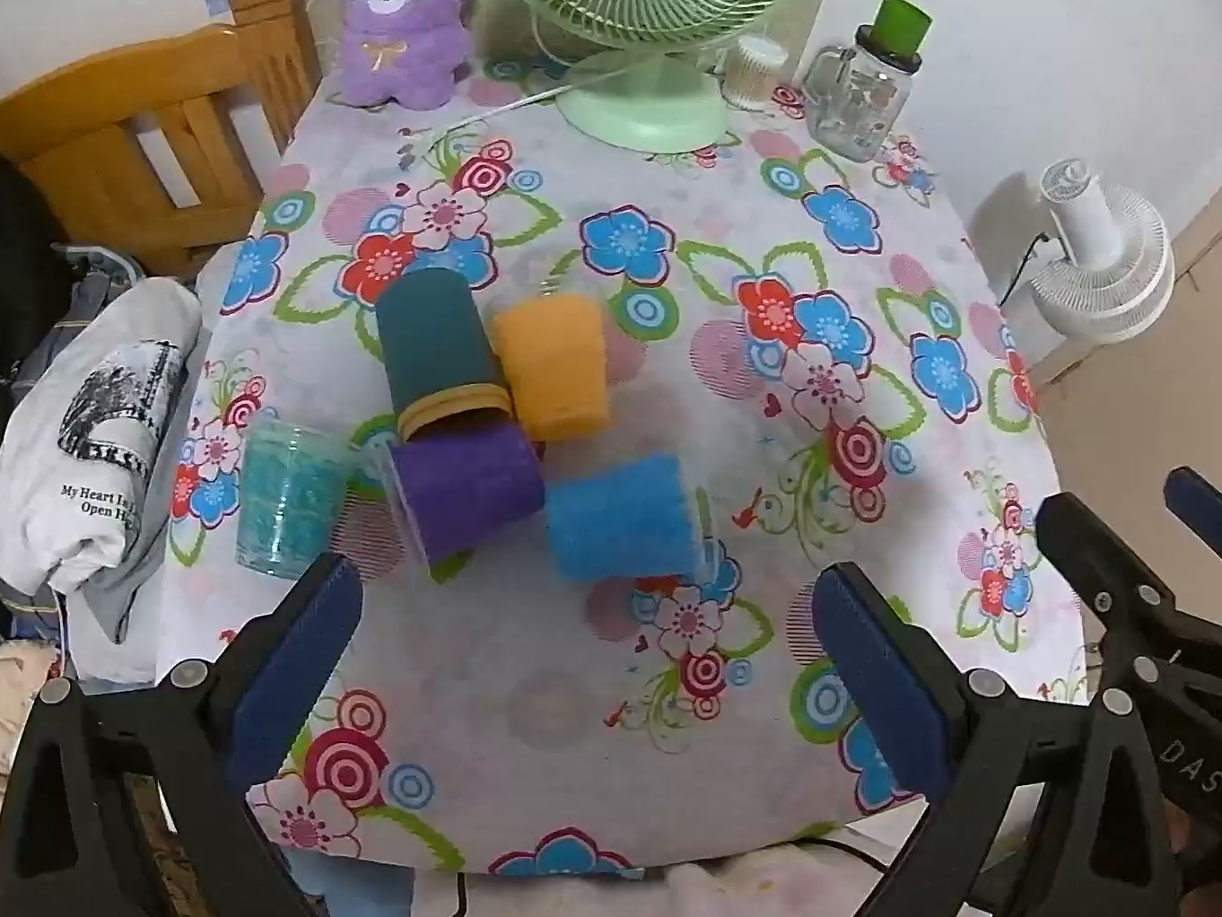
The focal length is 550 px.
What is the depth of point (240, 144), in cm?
57.7
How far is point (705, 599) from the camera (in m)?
0.311
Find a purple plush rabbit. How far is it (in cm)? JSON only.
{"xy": [404, 17], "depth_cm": 39.6}
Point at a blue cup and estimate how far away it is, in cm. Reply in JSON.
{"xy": [622, 515], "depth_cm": 27.2}
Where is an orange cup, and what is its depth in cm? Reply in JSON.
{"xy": [553, 367], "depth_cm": 30.9}
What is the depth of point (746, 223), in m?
0.447
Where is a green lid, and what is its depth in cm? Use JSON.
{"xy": [903, 26], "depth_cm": 36.5}
